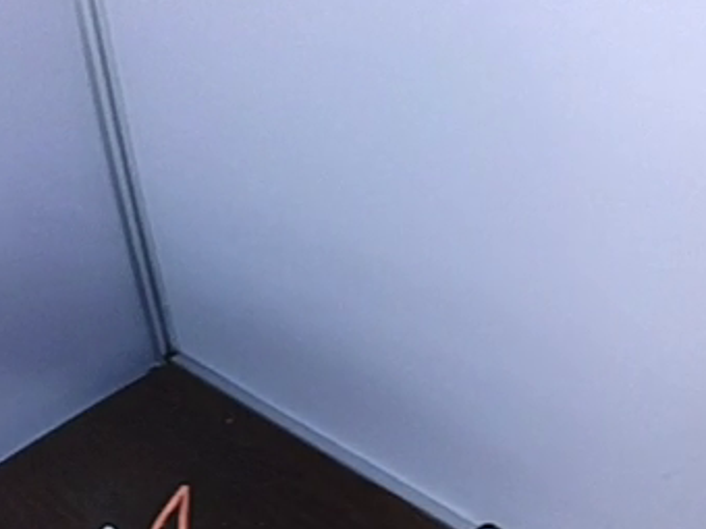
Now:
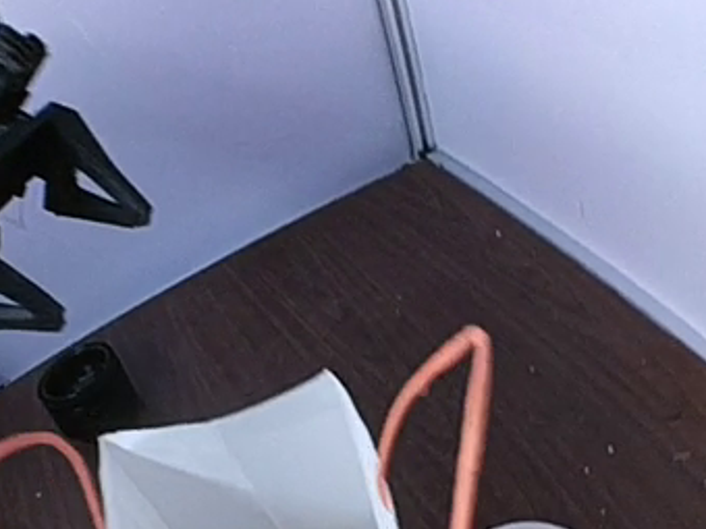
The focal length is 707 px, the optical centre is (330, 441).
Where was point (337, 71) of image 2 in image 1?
[95, 292]
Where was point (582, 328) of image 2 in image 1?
[300, 487]
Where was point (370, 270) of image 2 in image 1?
[130, 460]
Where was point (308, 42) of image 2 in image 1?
[71, 269]
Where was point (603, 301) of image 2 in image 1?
[316, 464]
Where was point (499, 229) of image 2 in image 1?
[231, 416]
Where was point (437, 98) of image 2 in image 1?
[176, 310]
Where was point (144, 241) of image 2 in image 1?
out of view
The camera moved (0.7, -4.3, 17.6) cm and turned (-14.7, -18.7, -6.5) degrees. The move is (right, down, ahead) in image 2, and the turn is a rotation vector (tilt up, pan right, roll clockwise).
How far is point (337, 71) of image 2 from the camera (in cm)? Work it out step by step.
In image 1: (95, 292)
Lens distortion: too large to triangulate
Estimated depth ≈ 79.8 cm
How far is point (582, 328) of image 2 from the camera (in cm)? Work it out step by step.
In image 1: (300, 487)
Lens distortion: too large to triangulate
Estimated depth ≈ 63.5 cm
